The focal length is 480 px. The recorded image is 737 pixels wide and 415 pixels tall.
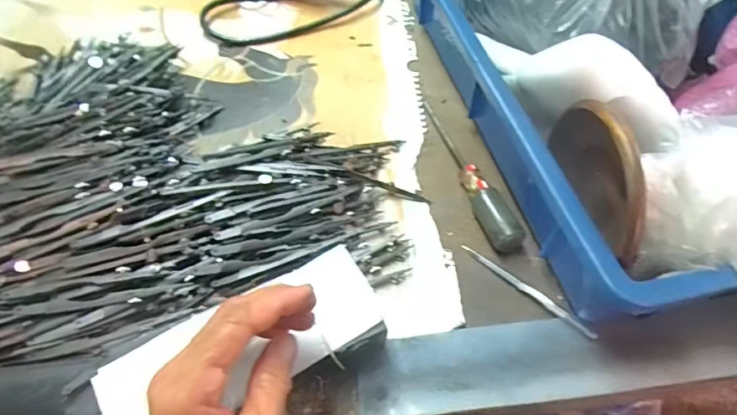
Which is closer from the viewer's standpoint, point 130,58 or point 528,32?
point 528,32

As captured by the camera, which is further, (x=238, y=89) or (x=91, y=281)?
(x=238, y=89)

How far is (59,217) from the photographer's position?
0.325 metres

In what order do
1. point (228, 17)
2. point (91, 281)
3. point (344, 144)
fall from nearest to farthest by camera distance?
point (91, 281)
point (344, 144)
point (228, 17)

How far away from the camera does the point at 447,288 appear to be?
0.352 meters

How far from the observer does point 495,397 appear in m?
0.303

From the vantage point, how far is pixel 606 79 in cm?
29.8

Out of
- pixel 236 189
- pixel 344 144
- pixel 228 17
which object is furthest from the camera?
pixel 228 17

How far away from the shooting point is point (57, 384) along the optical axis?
0.292 metres

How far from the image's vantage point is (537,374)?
31.5cm

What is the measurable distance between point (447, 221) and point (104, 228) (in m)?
0.249

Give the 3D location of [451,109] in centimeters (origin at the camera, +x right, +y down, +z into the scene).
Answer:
(7.8, -9.3, 45.1)

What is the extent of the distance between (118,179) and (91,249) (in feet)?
0.167

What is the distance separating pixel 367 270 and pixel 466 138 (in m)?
0.160

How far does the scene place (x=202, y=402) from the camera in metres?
0.192

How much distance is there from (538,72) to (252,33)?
306 mm

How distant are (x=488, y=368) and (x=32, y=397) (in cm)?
28.1

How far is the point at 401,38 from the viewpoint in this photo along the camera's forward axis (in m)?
0.506

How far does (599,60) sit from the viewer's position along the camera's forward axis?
29.9cm

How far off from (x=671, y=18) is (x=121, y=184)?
42.3cm

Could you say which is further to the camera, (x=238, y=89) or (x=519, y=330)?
(x=238, y=89)

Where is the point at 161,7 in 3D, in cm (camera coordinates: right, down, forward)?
(-22.3, -21.6, 51.8)

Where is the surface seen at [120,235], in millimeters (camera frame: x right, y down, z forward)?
(-167, 19, 323)
